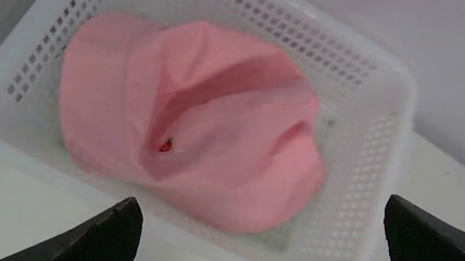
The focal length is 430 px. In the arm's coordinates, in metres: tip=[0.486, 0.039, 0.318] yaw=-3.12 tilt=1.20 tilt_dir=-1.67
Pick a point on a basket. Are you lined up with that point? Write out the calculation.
Basket: at (361, 216)
Where the gripper would land if it went straight down: (186, 250)
Offset right in the picture ≈ 0.164 m
Offset up in the picture ≈ 0.035 m
Picture right, in the arm's axes = (cos(yaw), sin(yaw)) = (cos(-3.12), sin(-3.12)) = (-1.000, -0.022)
Picture up, in the arm's axes = (-sin(yaw), cos(yaw)) = (0.022, -1.000)
Move = offset right * picture right + offset up * picture up = 0.164 * (-1.000, -0.022) + 0.035 * (0.022, -1.000) = (-0.163, -0.039) m
New position = tip + move = (0.486, 0.039) + (-0.163, -0.039) = (0.323, 0.000) m
Length of the move = sqrt((-0.163)^2 + (-0.039)^2) = 0.168 m
Lined up (within 0.02 m)? 0.168 >= 0.02, so no
